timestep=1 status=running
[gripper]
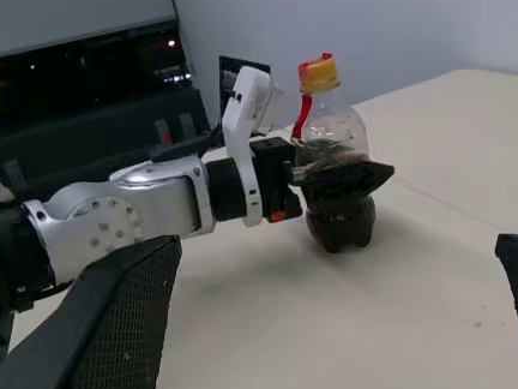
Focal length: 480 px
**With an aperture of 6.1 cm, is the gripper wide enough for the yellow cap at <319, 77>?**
yes

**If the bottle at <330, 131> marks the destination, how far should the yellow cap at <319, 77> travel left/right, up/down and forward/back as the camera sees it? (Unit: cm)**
right by 0.9, down by 4.2, forward by 0.2

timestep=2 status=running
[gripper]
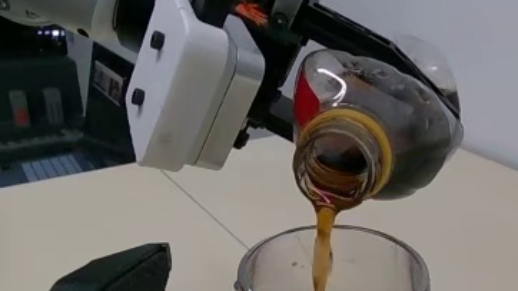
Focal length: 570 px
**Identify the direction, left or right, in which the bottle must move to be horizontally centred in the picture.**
left

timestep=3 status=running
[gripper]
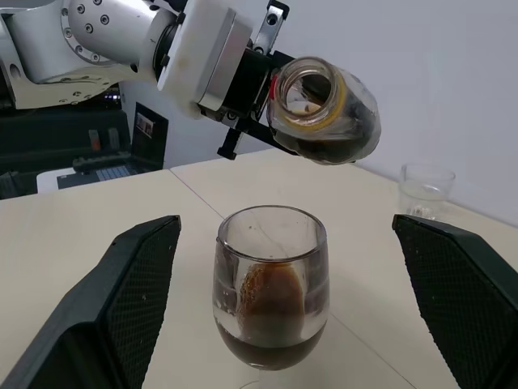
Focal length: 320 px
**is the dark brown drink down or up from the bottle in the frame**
down

